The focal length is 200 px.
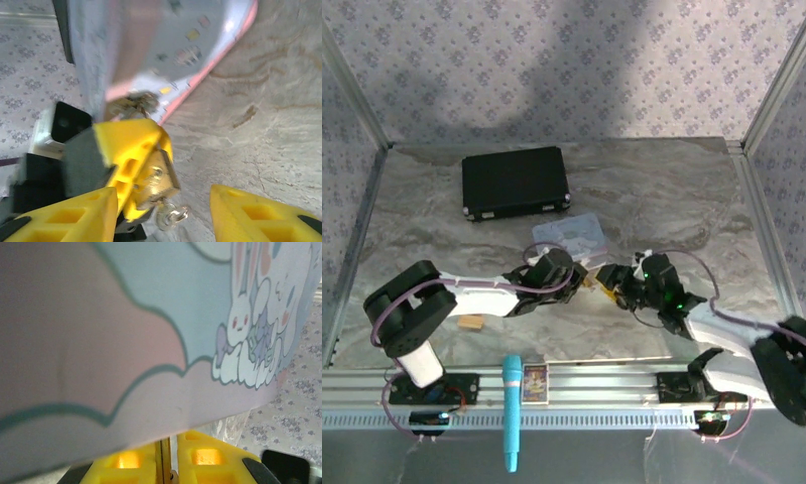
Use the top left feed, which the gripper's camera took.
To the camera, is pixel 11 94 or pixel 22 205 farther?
pixel 11 94

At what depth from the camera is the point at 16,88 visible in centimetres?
66.0

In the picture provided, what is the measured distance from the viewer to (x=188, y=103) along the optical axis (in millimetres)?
178

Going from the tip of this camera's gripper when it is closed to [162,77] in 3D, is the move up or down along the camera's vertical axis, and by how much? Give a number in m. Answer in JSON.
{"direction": "up", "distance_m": 0.063}

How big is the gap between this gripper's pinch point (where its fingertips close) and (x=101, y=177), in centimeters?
3.5

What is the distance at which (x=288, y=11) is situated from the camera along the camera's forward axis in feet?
0.308

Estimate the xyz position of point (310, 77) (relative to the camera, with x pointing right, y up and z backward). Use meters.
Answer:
(0.070, 0.020, -0.091)

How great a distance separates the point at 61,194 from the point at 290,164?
142 millimetres

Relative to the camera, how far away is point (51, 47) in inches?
28.68

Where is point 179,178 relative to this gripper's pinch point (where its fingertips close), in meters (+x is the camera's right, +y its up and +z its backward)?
(0.019, -0.029, -0.127)

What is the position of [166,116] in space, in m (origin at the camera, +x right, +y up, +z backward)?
(0.005, 0.004, -0.196)

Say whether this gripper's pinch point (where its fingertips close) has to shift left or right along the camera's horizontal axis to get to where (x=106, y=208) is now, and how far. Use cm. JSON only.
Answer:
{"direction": "left", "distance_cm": 2.3}

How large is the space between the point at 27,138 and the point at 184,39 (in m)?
0.726

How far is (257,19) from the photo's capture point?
0.353ft

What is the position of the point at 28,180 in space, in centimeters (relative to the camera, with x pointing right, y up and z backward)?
(-8.3, -3.6, -12.0)

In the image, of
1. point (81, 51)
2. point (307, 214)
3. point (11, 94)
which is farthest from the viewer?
point (11, 94)

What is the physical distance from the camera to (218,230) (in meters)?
0.082

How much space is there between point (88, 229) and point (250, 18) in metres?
0.123

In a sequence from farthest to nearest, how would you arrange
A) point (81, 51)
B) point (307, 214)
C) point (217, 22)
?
point (81, 51) → point (217, 22) → point (307, 214)

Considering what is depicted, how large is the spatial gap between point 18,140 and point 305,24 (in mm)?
776

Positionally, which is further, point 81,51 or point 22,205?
point 81,51

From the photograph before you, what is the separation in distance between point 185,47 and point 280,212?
8.4 centimetres

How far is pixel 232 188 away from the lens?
0.085 metres

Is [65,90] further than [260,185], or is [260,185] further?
[65,90]

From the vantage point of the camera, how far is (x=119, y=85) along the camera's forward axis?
11.5 centimetres

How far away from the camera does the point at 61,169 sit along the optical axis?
140mm

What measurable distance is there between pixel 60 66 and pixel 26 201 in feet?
2.409
